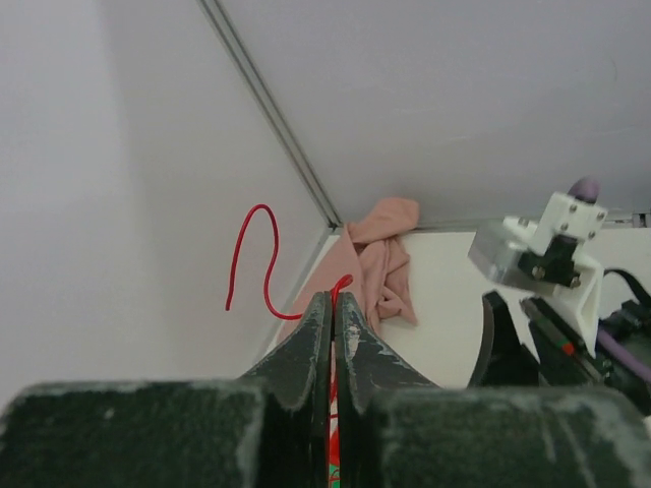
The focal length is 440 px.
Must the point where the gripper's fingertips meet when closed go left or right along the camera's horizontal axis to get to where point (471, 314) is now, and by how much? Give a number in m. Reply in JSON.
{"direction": "right", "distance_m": 0.239}

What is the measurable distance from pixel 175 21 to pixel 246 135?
0.757 feet

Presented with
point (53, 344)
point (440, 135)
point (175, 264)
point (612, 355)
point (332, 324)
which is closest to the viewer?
point (332, 324)

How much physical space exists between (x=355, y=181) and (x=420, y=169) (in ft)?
0.527

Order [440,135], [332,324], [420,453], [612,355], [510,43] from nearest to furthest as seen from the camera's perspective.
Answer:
[420,453] < [332,324] < [612,355] < [510,43] < [440,135]

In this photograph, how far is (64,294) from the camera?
1.981 feet

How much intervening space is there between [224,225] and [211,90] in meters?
0.248

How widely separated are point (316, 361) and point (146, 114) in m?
0.719

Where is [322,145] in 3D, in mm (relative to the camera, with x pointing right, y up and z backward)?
(-5, 212, -953)

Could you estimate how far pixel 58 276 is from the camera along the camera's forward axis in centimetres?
59.8

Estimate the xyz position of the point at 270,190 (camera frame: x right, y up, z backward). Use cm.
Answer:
(-11.7, 11.3, -93.9)

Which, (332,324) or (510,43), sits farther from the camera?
(510,43)

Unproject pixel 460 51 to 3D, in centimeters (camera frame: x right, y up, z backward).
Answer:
(21.6, 30.8, -69.3)

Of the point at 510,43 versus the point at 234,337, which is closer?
the point at 510,43

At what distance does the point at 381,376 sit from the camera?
79mm

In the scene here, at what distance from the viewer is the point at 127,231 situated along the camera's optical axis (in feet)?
2.228

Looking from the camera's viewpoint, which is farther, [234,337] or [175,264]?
[234,337]

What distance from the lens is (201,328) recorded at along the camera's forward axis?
78.5 cm

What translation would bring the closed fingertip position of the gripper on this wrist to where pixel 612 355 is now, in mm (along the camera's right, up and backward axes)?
(148, -40, -75)

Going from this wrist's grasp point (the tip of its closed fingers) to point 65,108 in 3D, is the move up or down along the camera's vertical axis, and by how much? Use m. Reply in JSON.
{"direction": "up", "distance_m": 0.204}

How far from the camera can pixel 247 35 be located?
0.828m

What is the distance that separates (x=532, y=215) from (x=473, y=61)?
0.338 meters

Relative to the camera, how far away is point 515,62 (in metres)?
0.671

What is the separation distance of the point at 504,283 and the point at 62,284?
1.938ft

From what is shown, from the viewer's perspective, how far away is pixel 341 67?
79.9 centimetres

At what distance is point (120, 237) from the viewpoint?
2.195 feet

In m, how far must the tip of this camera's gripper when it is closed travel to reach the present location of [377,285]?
0.668
